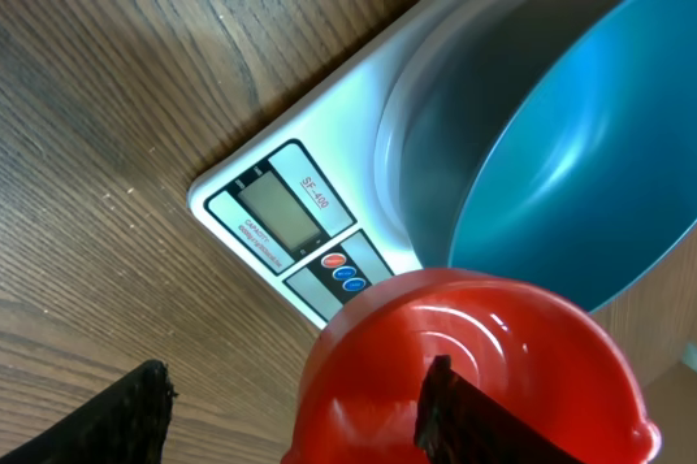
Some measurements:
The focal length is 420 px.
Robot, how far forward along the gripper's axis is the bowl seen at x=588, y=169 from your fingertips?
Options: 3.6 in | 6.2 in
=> 6.2 in
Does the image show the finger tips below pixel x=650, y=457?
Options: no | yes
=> no
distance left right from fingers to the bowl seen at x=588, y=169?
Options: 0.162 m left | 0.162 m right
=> 0.162 m right
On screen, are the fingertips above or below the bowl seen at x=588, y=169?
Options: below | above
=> below
